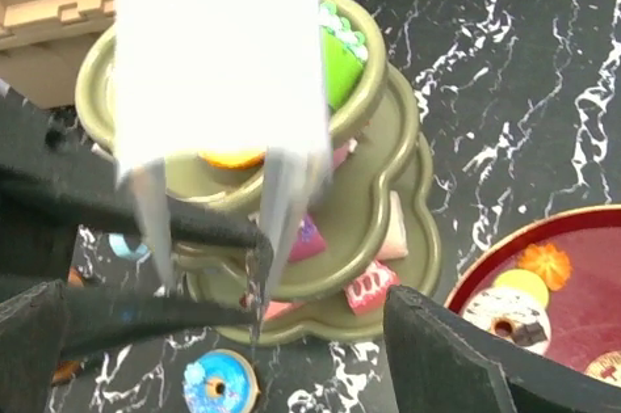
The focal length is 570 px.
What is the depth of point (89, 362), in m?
0.604
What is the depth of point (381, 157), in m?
0.431
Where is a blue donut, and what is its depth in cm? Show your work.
Position in the image: (219, 380)
Opposite edges: (186, 404), (255, 375)
Apparent size = √((255 − 186)² + (404 − 375)²) = 75 px
True size ≈ 6.8 cm
Depth = focal length × true size ÷ apparent size = 570 × 6.8 ÷ 75 = 51.7 cm
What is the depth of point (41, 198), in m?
0.171
